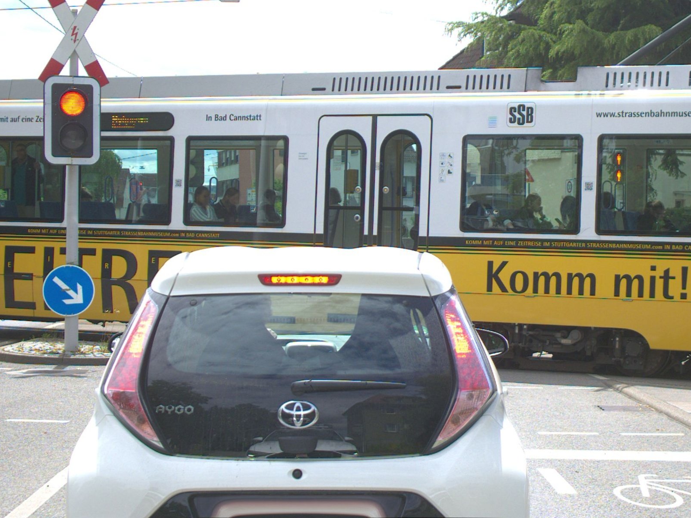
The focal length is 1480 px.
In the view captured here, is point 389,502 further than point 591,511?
No

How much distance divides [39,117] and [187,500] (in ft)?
53.6

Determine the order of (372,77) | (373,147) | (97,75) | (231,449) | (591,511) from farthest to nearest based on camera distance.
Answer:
(373,147), (372,77), (97,75), (591,511), (231,449)

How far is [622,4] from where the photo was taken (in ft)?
82.9

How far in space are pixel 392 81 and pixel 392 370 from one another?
14.0 m

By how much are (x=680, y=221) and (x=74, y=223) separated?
8.29 metres

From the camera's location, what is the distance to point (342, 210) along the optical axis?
18.7 m

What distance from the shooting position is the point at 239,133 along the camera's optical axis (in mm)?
19334

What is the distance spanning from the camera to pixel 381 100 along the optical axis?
1849 cm

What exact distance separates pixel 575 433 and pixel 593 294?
5.47m

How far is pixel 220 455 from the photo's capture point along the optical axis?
4.94 m

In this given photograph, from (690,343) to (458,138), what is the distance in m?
3.73

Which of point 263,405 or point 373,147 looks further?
point 373,147

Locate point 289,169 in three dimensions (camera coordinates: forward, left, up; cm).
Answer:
(1905, 72, 114)

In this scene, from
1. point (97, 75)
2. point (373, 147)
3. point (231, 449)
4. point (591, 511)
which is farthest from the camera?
point (373, 147)

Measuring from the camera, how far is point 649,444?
1140 centimetres

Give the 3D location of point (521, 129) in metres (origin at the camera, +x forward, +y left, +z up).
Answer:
(17.78, -2.13, 1.55)

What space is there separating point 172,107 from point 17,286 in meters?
3.43

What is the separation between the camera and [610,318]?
17.4m

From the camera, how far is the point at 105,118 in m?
17.0

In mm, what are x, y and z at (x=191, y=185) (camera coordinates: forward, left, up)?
(20814, 2159, 1026)

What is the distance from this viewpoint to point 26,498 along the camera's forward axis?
8.54 meters
